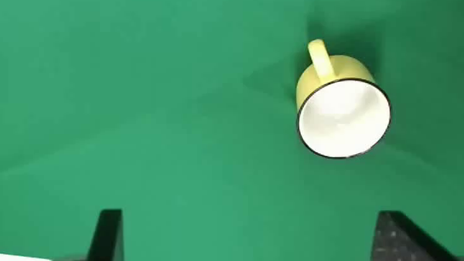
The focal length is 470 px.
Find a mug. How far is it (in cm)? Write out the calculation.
Location: (343, 115)
Edge pixels: (328, 158), (355, 59)
Apparent span = √((355 − 328)² + (158 − 59)²) = 103 px
Real span ≈ 11.3 cm
Depth = focal length × real span ÷ apparent span = 470 × 11.3 ÷ 103 = 51.6 cm
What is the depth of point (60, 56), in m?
0.601
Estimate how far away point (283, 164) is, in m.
0.642
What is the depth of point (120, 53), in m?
0.585
